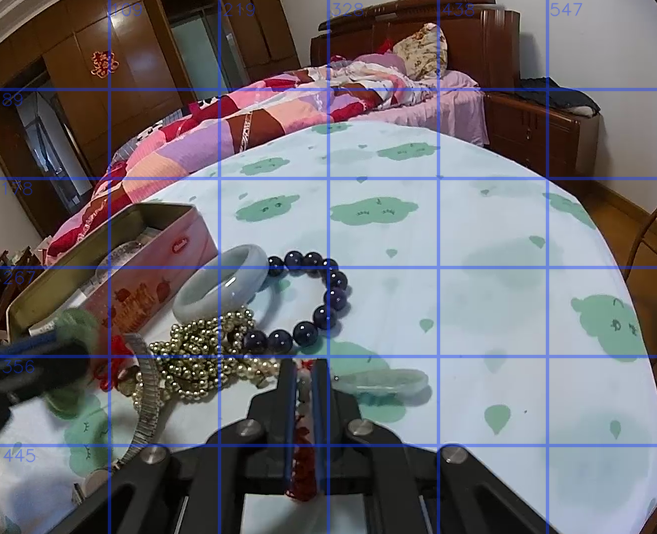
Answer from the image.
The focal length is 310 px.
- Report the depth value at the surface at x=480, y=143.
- 130.1cm
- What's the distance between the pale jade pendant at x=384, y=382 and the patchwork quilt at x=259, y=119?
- 105.5cm
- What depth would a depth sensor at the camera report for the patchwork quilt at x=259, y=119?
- 97.0cm
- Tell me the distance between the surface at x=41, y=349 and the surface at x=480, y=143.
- 164.0cm
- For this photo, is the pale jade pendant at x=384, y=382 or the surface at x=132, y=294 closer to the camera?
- The pale jade pendant at x=384, y=382
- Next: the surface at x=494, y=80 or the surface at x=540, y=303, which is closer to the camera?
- The surface at x=540, y=303
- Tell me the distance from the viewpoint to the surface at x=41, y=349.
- 7.3cm
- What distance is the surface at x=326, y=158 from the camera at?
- 35.0cm
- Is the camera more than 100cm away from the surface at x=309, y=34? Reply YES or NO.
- YES
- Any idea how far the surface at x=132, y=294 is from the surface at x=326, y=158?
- 26.0cm
